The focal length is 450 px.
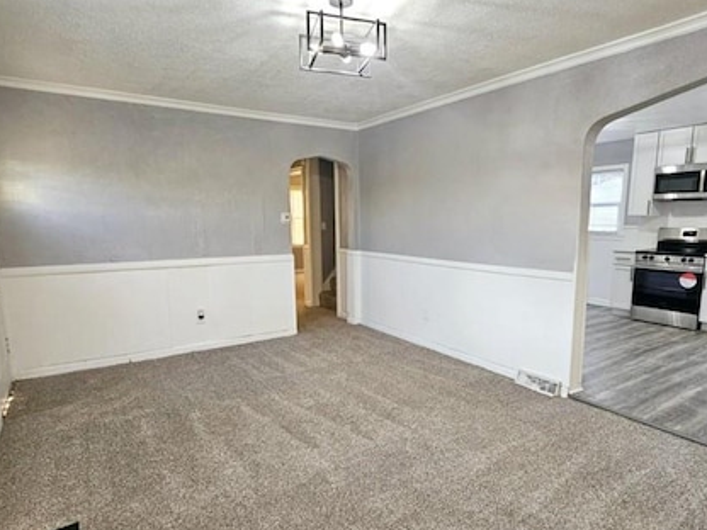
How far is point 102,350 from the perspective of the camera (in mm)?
4417

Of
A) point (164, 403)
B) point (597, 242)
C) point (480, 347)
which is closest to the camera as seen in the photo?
point (164, 403)

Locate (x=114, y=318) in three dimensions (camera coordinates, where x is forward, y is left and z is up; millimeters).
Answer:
(4458, 2254, -524)

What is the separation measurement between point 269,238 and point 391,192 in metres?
1.48

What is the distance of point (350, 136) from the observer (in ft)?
18.3

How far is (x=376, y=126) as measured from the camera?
5.29 meters

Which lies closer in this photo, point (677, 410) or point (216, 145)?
point (677, 410)

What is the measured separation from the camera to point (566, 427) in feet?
9.47

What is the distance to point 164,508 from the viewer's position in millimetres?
2227

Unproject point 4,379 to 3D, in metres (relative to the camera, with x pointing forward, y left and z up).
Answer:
(3.73, 2.73, -0.92)

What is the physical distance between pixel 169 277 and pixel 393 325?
2486mm

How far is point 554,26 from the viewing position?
2.68 meters

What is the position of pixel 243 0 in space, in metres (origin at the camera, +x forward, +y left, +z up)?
(2.47, 0.56, 1.38)

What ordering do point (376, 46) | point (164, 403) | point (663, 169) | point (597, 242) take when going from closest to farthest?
point (376, 46)
point (164, 403)
point (663, 169)
point (597, 242)

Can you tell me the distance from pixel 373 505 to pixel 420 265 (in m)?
2.97

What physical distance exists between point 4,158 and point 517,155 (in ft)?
13.9

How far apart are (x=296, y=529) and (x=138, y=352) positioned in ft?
10.4

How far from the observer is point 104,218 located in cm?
440

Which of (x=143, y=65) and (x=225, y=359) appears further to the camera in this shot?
(x=225, y=359)

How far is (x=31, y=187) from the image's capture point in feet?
13.5

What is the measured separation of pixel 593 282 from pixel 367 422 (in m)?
5.29

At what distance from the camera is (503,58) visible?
127 inches

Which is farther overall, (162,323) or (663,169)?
(663,169)
